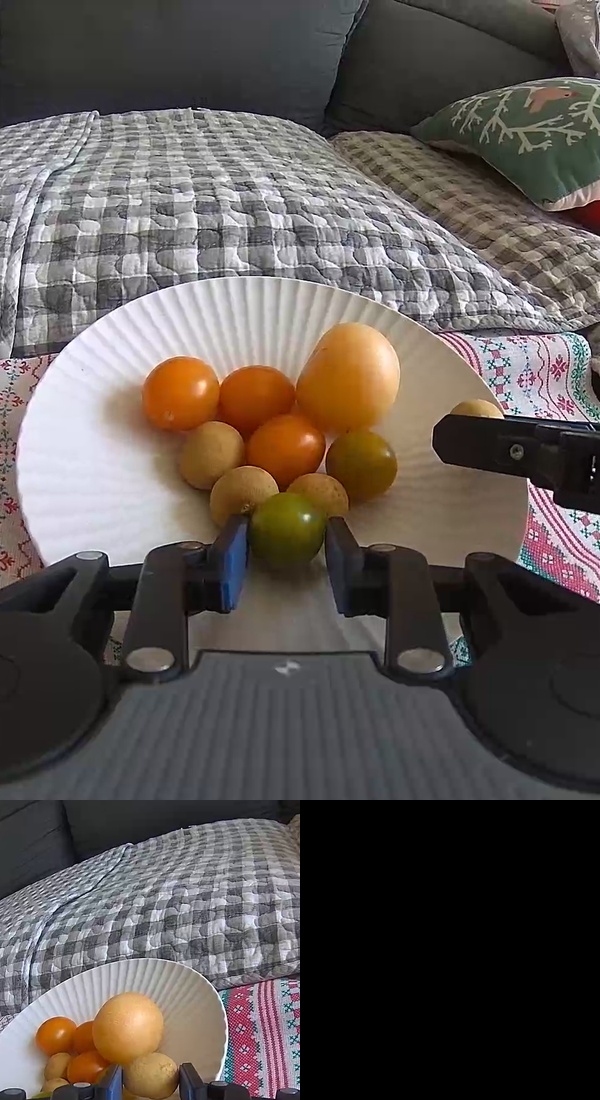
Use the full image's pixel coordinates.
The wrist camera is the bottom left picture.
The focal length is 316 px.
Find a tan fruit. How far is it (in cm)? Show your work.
Position in the image: (151, 1075)
Edges: (150, 1052), (150, 1098)
Span in pixels = 1098 - 1052 = 46 px
Physical span ≈ 2.1 cm
Depth = focal length × physical span / span in pixels = 316 × 2.1 / 46 = 14.4 cm
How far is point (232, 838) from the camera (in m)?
0.48
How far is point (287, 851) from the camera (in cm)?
38.1
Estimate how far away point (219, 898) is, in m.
0.28
